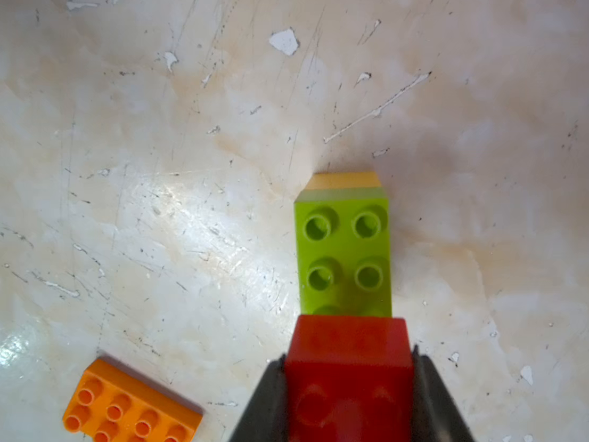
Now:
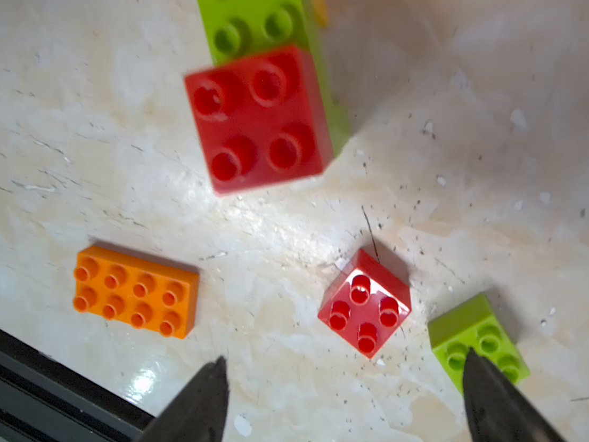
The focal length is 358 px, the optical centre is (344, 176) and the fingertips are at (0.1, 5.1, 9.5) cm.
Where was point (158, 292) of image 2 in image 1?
[160, 432]
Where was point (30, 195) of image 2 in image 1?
[46, 291]
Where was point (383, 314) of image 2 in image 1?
out of view
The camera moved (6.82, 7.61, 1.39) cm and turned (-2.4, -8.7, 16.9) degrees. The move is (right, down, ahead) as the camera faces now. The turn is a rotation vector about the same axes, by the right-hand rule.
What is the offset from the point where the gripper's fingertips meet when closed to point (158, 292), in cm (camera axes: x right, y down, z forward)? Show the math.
Match in image 1: (160, 432)
Lens distortion: small
Corrected for the turn = (160, 432) rotated by (2.4, 8.7, -16.9) degrees = (300, 430)
Shift in x = 300 − 158 = 142 px
Pixels from centre = 300 − 344 = -44 px
Depth = (focal length × move right − pixels from centre × move ahead) / shift = (358 × 6.82 − (-44) × 1.39) / 142 = (2441.56 − (-61.16)) / 142 = 2502.72 / 142 = 17.6 cm
Right of the camera ≈ -9.1 cm
Down from the camera ≈ 5.4 cm
From the fingertips = (right, down, depth) − fingertips = (-9.1, 5.4, 17.6) − (0.1, 5.1, 9.5) = (-9.2, 0.3, 8.1) cm
Would closing now pinch that exact spot? no
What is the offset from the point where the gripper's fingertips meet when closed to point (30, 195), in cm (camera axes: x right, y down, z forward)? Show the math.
Match in image 1: (46, 291)
Lens distortion: small
Corrected for the turn = (46, 291) rotated by (2.4, 8.7, -16.9) degrees = (169, 330)
Shift in x = 169 − 30 = 139 px
Pixels from centre = 169 − 344 = -175 px
Depth = (focal length × move right − pixels from centre × move ahead) / shift = (358 × 6.82 − (-175) × 1.39) / 139 = (2441.56 − (-243.25)) / 139 = 2684.81 / 139 = 19.3 cm
Right of the camera = (x − centre x) × depth / focal length = (30 − 344) × 19.3 / 358 = -16.9 cm
Down from the camera = (y − centre y) × depth / focal length = (195 − 176) × 19.3 / 358 = 1.0 cm
From the fingertips = (right, down, depth) − fingertips = (-16.9, 1.0, 19.3) − (0.1, 5.1, 9.5) = (-17.0, -4.1, 9.8) cm
Would closing now pinch that exact spot? no
